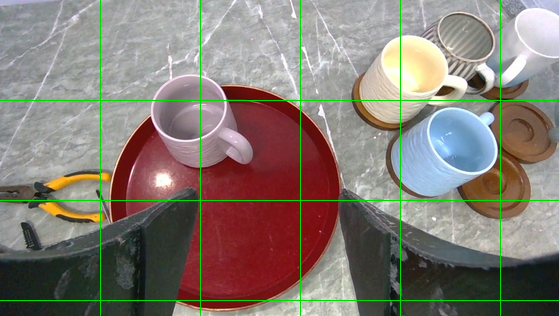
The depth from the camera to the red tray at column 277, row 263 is 370mm.
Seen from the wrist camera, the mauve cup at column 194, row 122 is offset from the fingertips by 121mm left.
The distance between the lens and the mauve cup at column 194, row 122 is 422mm.
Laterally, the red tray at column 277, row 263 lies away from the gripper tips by 4mm right.
